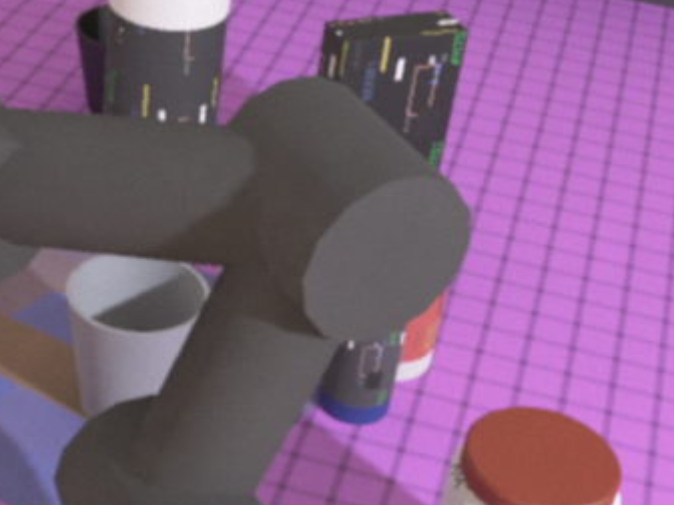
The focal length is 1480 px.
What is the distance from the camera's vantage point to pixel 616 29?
153.1 cm

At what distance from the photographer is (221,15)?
107.0 cm

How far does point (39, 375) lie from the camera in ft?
3.132

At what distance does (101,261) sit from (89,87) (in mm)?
347

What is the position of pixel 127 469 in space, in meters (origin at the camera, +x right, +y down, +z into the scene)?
(-0.102, 0.106, 0.708)

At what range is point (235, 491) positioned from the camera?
2.295 ft

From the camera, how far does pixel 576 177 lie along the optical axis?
126.9cm

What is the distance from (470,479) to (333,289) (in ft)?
0.541

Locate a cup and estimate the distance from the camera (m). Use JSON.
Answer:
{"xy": [135, 309], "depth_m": 0.946}

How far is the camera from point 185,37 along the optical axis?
1.055 metres

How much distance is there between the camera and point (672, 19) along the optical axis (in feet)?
5.149

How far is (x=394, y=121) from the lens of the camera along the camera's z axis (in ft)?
3.552

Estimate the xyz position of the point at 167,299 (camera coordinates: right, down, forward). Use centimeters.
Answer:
(-10.8, 3.0, 93.8)
